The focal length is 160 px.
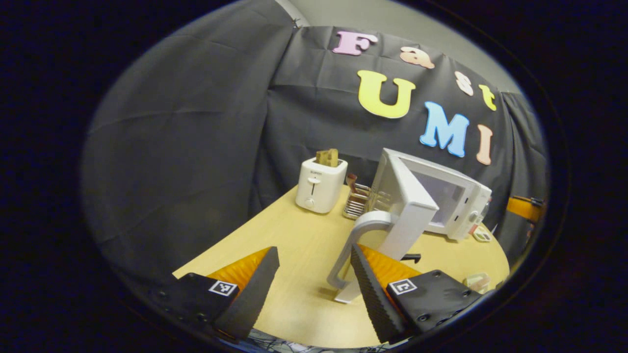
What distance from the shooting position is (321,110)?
79.7cm

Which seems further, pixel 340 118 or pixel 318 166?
pixel 340 118

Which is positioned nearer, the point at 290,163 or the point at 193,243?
the point at 193,243

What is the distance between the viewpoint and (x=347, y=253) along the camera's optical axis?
0.562 ft

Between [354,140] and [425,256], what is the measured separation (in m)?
0.718

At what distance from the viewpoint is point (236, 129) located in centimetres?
66.7

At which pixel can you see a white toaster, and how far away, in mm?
(322, 184), 498 mm

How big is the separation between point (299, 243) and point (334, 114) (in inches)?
29.39

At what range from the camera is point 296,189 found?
2.282 ft

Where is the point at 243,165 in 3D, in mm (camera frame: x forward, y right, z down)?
(801, -396, -86)

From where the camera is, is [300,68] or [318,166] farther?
[300,68]

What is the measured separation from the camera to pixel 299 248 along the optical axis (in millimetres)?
355

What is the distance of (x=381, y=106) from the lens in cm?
74.4

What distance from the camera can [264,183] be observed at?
99.3 cm

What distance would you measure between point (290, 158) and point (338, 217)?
20.82 inches

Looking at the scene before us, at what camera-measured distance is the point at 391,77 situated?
0.663 m

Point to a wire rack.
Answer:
(358,201)

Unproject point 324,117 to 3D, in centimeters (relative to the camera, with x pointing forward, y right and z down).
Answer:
(80.9, 4.9, -38.9)

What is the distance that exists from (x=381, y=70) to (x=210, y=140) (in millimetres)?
1029
